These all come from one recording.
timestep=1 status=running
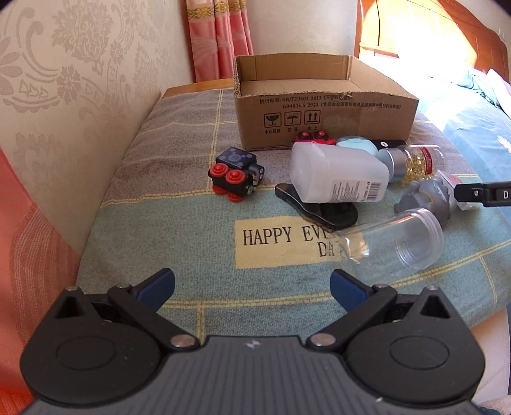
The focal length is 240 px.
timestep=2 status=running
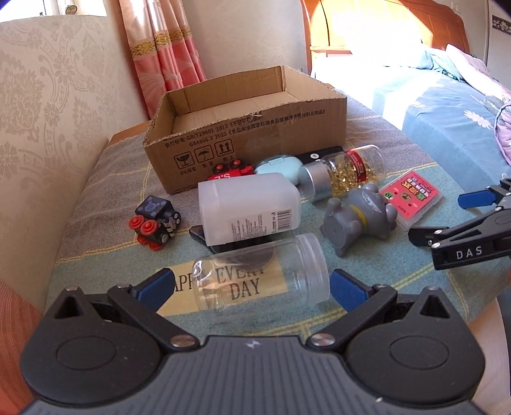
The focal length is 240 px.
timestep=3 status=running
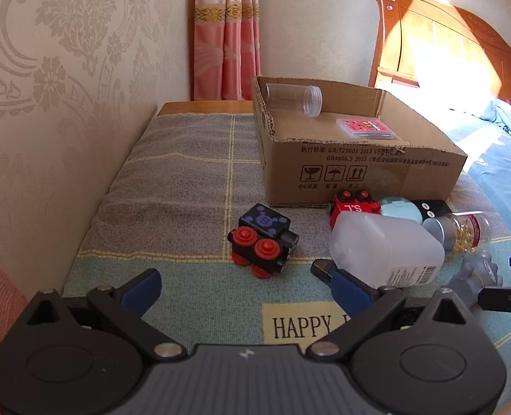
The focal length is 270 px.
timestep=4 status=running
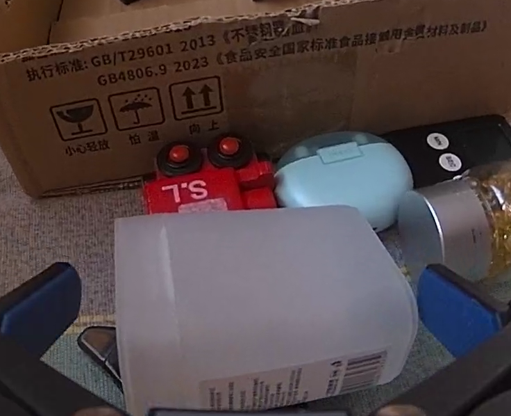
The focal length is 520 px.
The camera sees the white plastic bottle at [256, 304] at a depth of 12.5 centimetres.
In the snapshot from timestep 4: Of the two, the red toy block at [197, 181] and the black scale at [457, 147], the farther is the black scale.
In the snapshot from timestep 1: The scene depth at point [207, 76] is 84.0 centimetres.
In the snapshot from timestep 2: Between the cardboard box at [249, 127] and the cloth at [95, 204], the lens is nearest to the cardboard box.
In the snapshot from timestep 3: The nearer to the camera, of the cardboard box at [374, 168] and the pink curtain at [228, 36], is the cardboard box.
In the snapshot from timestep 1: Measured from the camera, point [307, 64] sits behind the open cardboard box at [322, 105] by 16.7 centimetres.
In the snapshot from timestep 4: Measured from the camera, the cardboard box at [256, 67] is 19.5 centimetres away.
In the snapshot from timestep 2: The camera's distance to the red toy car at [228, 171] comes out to 27.1 centimetres.
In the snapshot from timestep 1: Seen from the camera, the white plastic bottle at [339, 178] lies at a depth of 19.0 centimetres.
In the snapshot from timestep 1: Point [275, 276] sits 19.2 centimetres from the camera.
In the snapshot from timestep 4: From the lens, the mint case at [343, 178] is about 20.6 centimetres away.
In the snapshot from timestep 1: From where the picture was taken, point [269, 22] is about 108.0 centimetres away.
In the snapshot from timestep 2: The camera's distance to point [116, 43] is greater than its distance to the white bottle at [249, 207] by 36.7 centimetres.
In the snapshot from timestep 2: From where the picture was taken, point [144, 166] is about 35.3 centimetres away.
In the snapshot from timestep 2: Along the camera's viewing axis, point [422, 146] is 60.6 centimetres out.
